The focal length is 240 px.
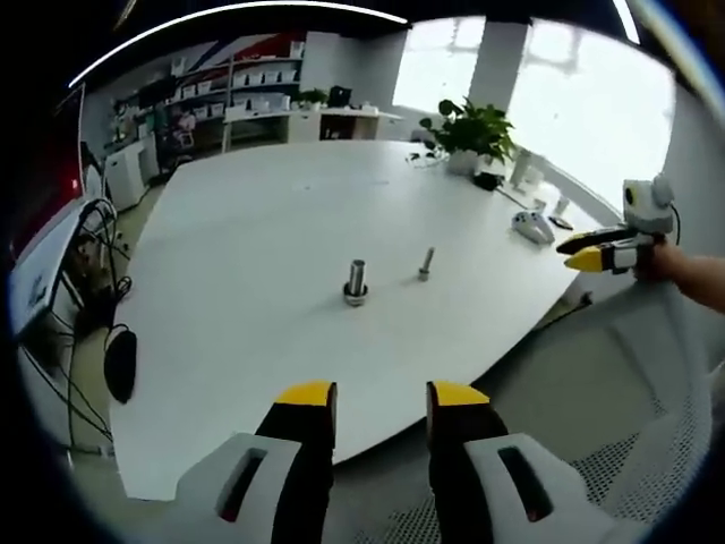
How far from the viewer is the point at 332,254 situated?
42.6 centimetres

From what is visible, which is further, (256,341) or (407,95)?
(407,95)

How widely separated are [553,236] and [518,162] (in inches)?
24.57

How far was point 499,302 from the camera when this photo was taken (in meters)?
0.399

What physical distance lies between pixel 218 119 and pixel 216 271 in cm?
552.1

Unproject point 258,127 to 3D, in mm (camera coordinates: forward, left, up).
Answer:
(4071, 2608, 3285)

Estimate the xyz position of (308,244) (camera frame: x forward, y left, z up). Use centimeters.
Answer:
(43.8, 13.0, 6.2)

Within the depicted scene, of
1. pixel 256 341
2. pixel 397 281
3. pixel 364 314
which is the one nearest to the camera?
pixel 256 341

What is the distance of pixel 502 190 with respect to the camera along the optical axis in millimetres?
920

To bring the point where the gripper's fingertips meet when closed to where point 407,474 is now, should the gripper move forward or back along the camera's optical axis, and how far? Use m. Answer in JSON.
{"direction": "forward", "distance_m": 0.066}

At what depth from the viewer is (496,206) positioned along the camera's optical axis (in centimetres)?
75.3

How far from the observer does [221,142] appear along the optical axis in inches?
145.09

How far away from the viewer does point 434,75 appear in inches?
115.75

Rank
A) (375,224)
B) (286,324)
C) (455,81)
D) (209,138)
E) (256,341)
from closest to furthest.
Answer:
1. (256,341)
2. (286,324)
3. (375,224)
4. (455,81)
5. (209,138)

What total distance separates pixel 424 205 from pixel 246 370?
1.884ft

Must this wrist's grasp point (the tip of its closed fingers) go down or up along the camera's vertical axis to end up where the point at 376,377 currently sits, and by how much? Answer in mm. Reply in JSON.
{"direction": "down", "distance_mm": 71}

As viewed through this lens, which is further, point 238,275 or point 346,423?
point 238,275

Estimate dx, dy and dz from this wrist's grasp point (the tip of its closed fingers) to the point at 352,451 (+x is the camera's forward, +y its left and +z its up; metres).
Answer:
(0.078, 0.023, -0.132)

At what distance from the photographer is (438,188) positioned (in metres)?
0.761

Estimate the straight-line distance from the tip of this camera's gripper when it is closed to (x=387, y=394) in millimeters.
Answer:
160

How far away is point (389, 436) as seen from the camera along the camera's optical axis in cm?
22.0

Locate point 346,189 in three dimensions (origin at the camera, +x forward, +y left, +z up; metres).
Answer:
(0.637, 0.087, 0.243)

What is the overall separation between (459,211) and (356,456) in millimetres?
643

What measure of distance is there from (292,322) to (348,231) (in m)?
0.239

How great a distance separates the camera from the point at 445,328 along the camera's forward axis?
340 millimetres

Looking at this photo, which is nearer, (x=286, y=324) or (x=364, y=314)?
(x=286, y=324)

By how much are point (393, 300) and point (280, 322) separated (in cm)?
17.0
